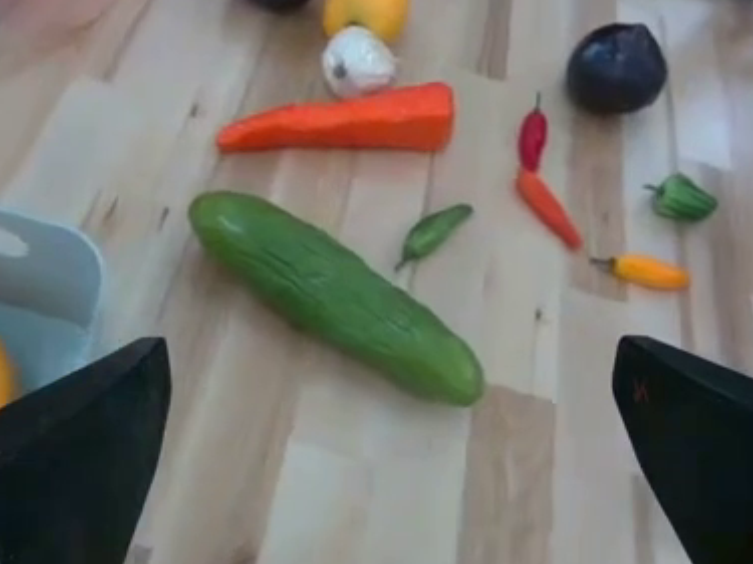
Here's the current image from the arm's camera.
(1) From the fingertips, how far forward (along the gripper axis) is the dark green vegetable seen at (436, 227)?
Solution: Around 10.1in.
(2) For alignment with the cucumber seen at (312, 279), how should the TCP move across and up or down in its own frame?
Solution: 0.8in to the left; 2.3in down.
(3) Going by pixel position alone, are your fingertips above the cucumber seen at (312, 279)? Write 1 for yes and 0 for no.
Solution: 0.
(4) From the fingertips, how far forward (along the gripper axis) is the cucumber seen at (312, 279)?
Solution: Around 7.4in.
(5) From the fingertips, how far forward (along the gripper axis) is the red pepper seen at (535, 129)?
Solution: Around 13.3in.
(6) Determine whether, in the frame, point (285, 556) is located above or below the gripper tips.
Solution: Below.
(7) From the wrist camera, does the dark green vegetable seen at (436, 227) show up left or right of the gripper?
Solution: Right.
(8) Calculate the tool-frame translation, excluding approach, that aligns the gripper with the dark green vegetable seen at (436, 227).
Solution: 1.9in to the right; 2.2in down.
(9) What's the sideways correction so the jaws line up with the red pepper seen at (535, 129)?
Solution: 4.8in to the right.
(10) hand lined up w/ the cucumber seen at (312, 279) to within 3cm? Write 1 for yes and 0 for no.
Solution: 0
